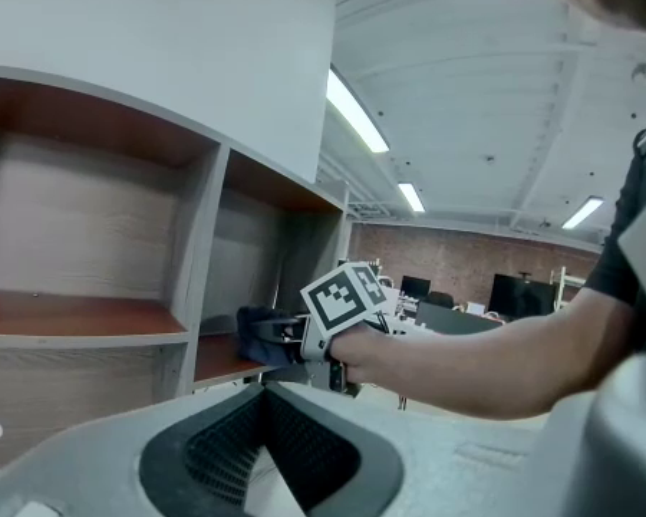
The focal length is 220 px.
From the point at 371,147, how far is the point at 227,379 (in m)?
2.530

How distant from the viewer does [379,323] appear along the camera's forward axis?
10.97 inches

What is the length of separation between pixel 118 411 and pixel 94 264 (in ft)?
0.825

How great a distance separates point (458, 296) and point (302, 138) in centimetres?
559.6

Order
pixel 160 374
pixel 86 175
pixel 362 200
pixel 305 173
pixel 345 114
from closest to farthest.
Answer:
pixel 86 175, pixel 160 374, pixel 305 173, pixel 345 114, pixel 362 200

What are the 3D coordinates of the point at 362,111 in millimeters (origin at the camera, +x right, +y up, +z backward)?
(381, 1243, -1719)

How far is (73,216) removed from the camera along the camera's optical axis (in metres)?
0.156

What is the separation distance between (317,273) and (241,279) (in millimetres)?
150

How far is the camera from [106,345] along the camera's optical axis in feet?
0.394

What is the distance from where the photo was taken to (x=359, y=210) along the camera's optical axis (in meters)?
5.423

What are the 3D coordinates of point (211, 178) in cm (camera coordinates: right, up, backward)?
(-11.0, 8.5, -19.7)

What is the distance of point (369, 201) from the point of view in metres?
4.929

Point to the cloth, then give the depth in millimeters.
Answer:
(254, 349), 303 millimeters

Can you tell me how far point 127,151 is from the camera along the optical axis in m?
0.193

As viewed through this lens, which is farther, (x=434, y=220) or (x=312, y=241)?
(x=434, y=220)

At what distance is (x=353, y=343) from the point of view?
0.246 meters

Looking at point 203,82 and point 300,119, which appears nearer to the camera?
point 203,82

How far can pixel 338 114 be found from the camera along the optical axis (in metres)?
2.369
